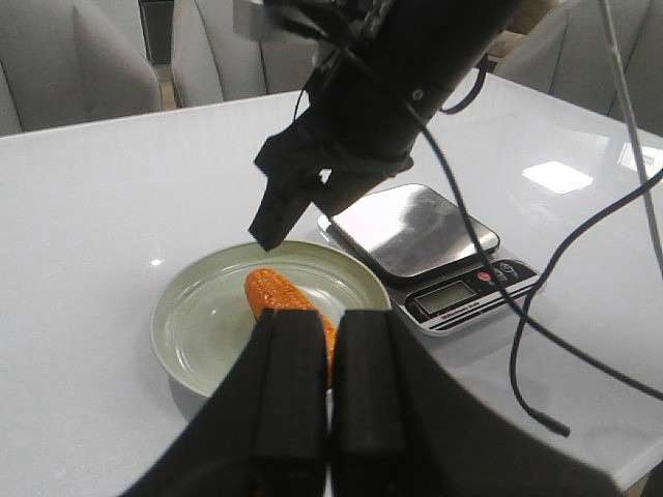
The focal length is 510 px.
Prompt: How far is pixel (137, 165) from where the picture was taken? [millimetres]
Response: Around 709 millimetres.

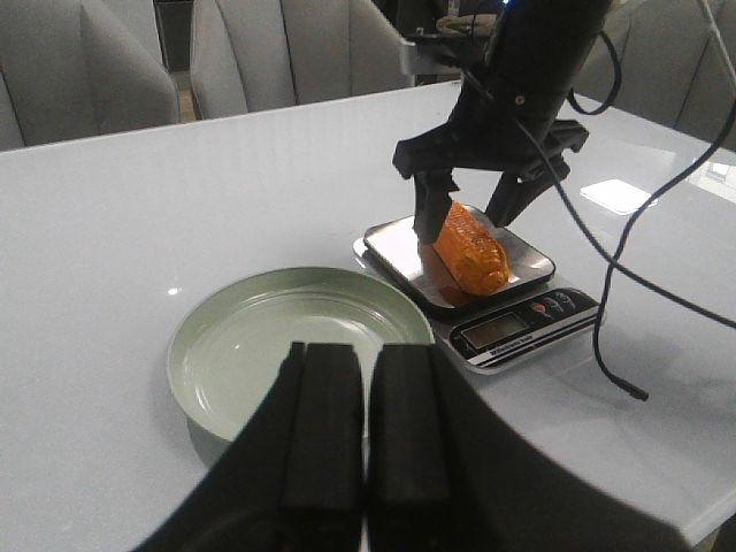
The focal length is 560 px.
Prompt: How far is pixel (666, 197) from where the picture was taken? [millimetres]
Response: Around 706 millimetres.

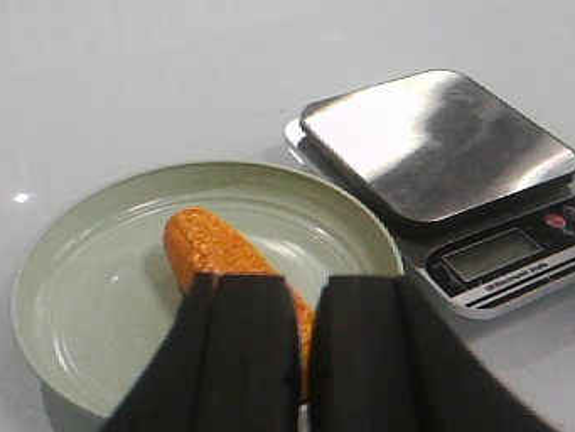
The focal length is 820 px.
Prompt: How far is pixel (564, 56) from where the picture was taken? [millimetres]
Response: Around 688 millimetres.

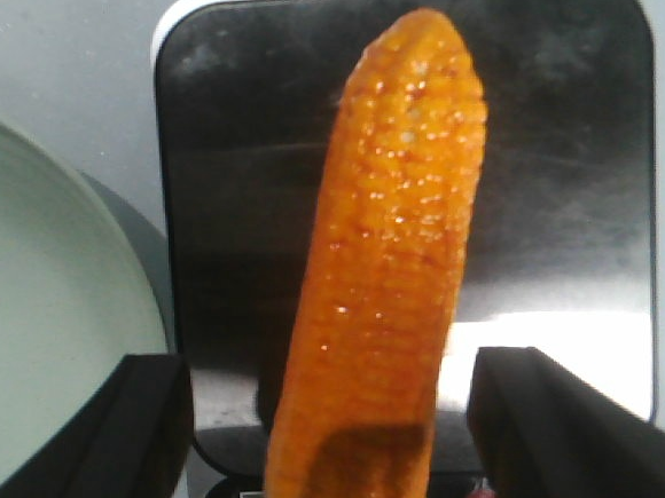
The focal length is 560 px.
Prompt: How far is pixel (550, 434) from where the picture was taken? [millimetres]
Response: Around 89 millimetres.

